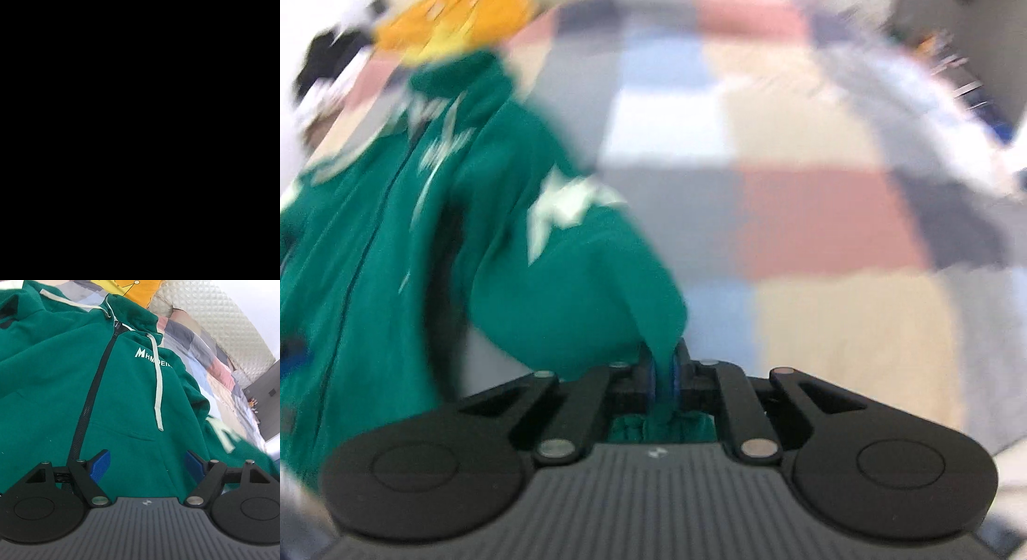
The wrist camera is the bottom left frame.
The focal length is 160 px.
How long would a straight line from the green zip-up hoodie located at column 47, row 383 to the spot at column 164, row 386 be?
approx. 25.0 centimetres
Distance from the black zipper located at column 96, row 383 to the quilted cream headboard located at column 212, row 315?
approx. 115.0 centimetres
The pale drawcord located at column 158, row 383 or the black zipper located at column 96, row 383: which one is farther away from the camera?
the pale drawcord
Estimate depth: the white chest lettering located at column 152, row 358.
approx. 42.7 centimetres
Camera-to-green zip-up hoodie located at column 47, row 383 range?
approx. 22.0 centimetres
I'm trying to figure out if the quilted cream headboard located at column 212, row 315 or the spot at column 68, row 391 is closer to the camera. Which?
the spot at column 68, row 391
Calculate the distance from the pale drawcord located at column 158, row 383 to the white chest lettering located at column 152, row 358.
approx. 10.1 centimetres
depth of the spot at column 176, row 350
approx. 73.7 centimetres
